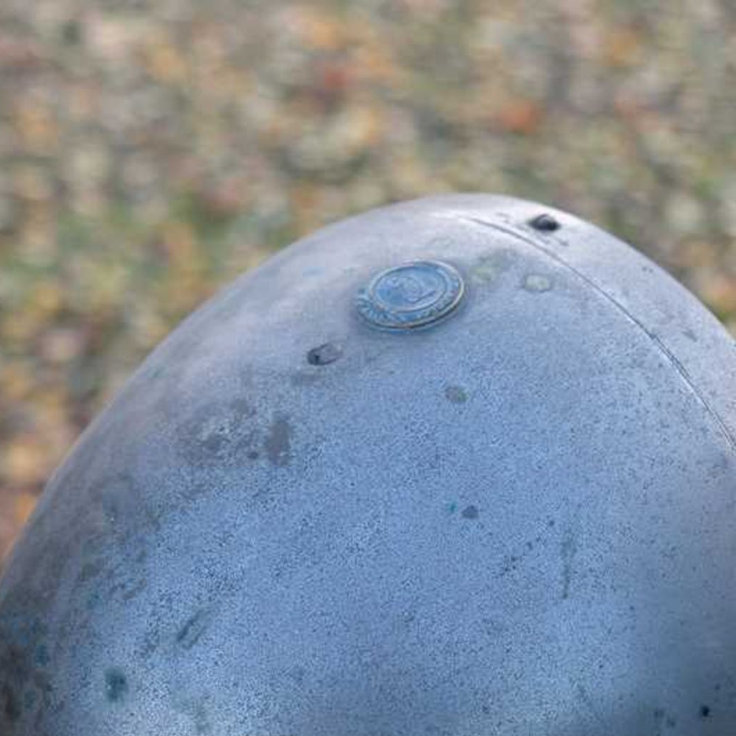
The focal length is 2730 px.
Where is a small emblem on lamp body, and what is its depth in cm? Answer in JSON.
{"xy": [411, 295], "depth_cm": 69.8}
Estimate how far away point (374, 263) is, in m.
0.72
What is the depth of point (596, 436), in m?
0.67
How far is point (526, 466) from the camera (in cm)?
66.7
